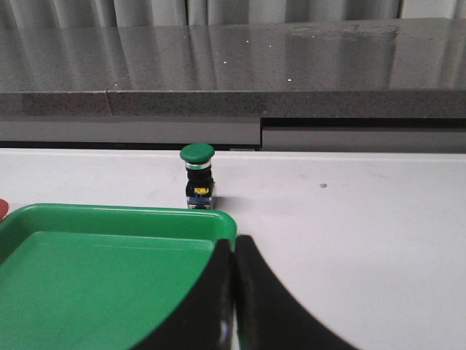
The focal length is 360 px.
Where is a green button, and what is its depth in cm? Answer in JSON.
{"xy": [196, 153], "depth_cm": 39.1}
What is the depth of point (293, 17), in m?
0.958
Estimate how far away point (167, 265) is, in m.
0.353
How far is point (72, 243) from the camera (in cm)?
38.6
